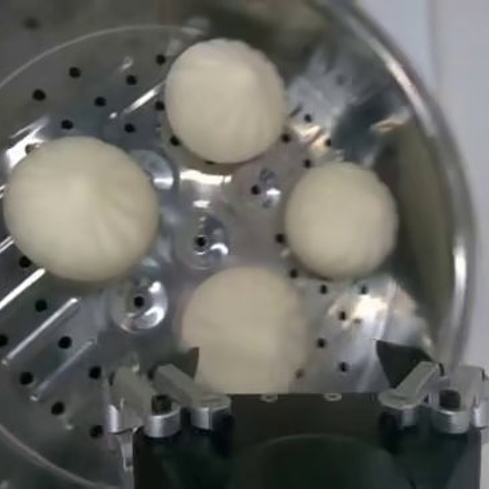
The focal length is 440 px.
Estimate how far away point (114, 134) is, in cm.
26.3
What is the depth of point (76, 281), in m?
0.24
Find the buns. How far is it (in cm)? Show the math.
Pixel: (227, 100)
Edge pixels: (213, 39), (237, 161)
Span in pixels = sqrt((237 - 213)^2 + (161 - 39)^2) = 124 px
Real span ≈ 7.2 cm
Distance = focal length * real span / span in pixels = 440 * 7.2 / 124 = 25.5 cm
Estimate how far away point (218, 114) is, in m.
0.25
